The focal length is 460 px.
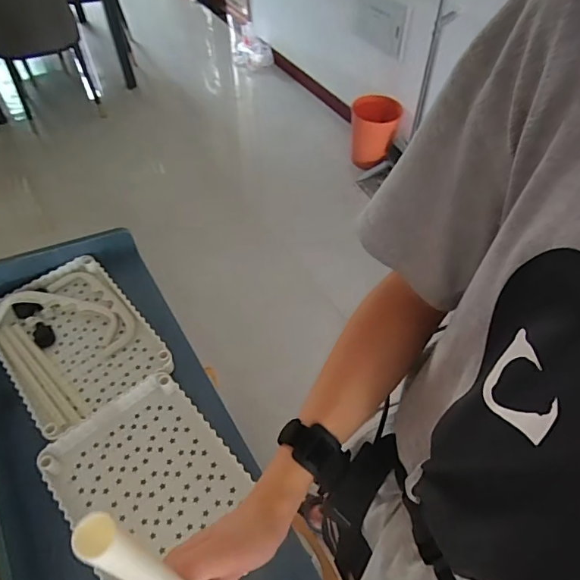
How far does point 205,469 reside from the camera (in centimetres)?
63.1

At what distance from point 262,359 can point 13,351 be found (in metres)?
1.094

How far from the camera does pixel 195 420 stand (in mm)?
670

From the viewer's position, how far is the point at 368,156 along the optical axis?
2.368 m

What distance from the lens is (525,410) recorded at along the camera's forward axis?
0.265 meters

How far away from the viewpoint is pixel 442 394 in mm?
379

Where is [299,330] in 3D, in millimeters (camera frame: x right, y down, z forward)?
(36, 164, 1844)

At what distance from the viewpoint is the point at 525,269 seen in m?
0.267

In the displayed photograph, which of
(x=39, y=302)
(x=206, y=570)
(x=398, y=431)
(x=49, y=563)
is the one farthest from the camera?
(x=39, y=302)

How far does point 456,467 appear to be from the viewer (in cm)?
32.2

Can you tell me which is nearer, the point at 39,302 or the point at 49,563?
the point at 49,563

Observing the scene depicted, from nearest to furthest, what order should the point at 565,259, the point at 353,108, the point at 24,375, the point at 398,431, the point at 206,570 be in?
1. the point at 565,259
2. the point at 206,570
3. the point at 398,431
4. the point at 24,375
5. the point at 353,108

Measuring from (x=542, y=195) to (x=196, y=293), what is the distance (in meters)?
2.061

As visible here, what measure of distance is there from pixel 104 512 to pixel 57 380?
22.1 cm

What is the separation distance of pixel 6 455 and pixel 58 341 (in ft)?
0.628

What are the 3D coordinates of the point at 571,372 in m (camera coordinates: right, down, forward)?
(0.145, 0.043, 0.237)

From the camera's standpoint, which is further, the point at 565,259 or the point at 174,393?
the point at 174,393

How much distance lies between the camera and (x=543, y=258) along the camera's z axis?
0.824 feet

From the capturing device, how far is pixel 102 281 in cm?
81.1

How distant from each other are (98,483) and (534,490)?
547 millimetres

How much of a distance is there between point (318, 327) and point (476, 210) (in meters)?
1.538

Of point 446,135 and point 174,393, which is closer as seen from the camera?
point 446,135

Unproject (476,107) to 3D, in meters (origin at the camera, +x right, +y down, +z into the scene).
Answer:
(0.112, -0.110, 0.279)
